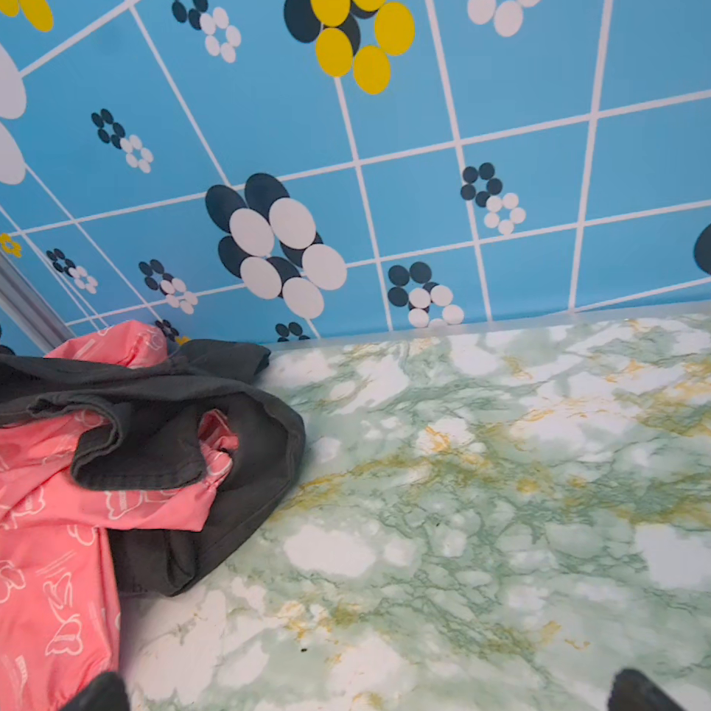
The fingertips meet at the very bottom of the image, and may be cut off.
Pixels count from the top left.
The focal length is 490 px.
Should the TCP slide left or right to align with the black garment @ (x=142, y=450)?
Left.
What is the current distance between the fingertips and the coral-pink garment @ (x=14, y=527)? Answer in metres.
Around 0.406 m.
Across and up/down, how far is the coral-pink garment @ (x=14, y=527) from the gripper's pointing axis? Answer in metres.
0.272 m to the left / 0.163 m down.
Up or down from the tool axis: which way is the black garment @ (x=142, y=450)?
Down.
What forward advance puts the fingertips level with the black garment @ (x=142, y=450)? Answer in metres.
Around 0.301 m.
